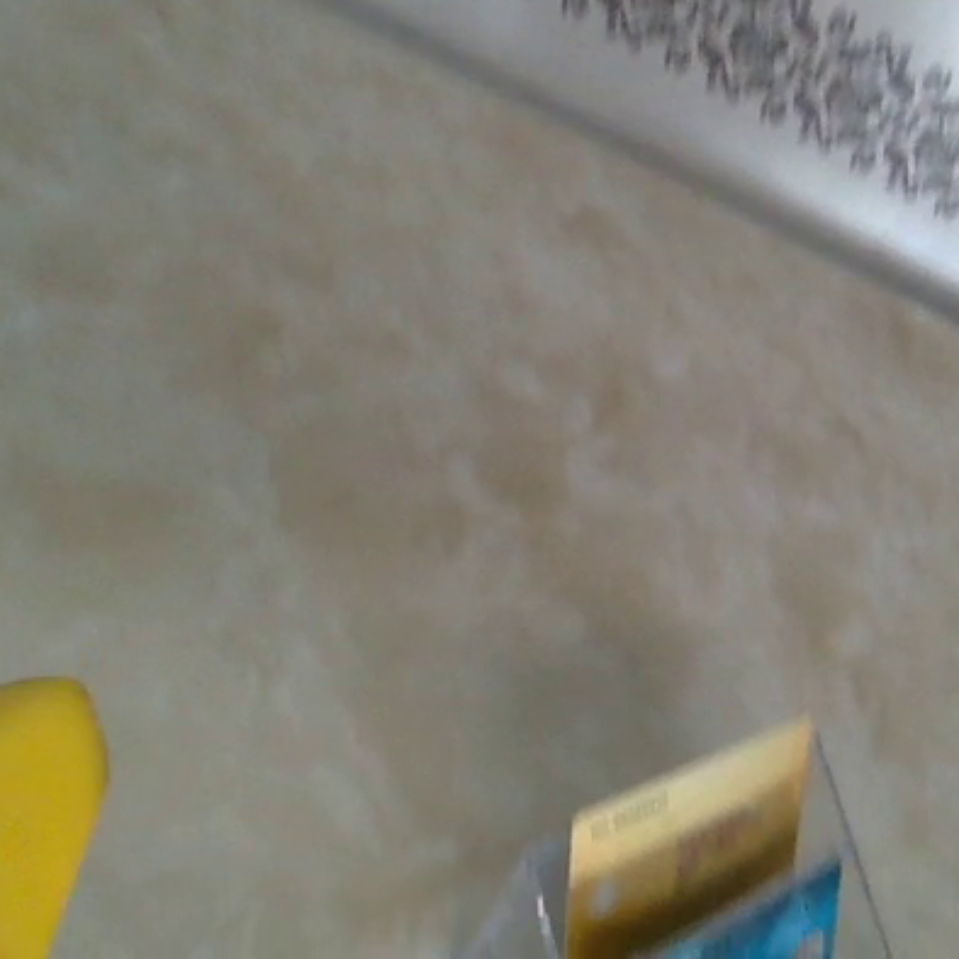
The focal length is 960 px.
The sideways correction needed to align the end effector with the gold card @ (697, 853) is 3cm to the right.
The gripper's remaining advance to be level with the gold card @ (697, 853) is 11cm.
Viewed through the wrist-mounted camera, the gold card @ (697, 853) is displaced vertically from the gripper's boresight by 16cm down.
